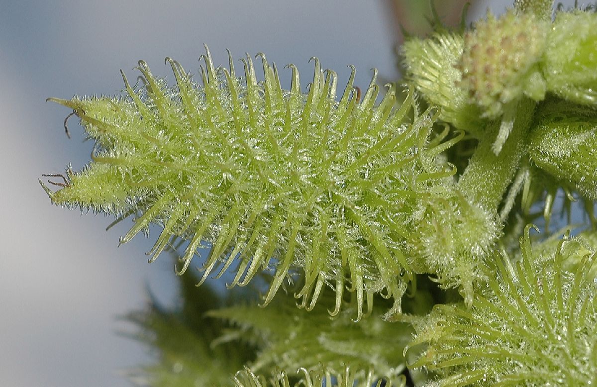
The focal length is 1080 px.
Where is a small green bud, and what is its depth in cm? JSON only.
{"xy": [504, 61], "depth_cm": 5.3}
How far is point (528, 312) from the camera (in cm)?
5.7
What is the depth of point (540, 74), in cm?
5.4
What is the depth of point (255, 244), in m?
0.059
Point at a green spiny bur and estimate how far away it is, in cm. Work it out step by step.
Pixel: (280, 179)
Endpoints: (54, 101), (495, 230)
Apparent span = √((495 - 54)² + (230 - 101)²) = 459 px
True span ≈ 2.5 cm
Depth = focal length · true span / apparent span = 1080 · 2.5 / 459 = 5.9 cm
